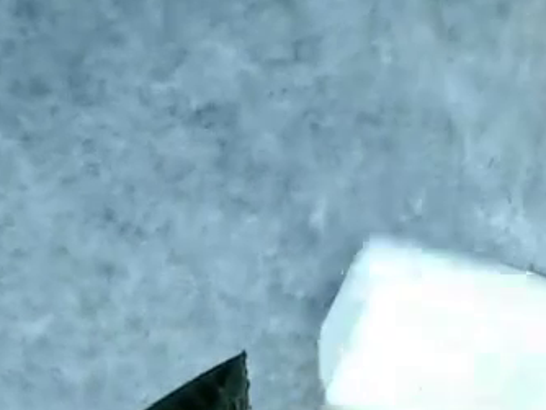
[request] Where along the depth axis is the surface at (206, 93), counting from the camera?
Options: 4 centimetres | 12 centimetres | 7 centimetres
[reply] 12 centimetres
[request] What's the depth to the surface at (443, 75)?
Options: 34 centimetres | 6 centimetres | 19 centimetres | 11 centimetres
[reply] 11 centimetres
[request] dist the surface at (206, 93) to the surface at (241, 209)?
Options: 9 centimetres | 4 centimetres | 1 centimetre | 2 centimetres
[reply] 2 centimetres
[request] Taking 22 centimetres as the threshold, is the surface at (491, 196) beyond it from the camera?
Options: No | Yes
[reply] No
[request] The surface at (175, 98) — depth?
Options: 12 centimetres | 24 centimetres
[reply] 12 centimetres
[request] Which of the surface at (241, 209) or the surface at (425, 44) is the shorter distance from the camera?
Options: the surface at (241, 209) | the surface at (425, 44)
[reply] the surface at (425, 44)
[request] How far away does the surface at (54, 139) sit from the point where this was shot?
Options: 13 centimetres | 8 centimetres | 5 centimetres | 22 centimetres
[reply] 13 centimetres
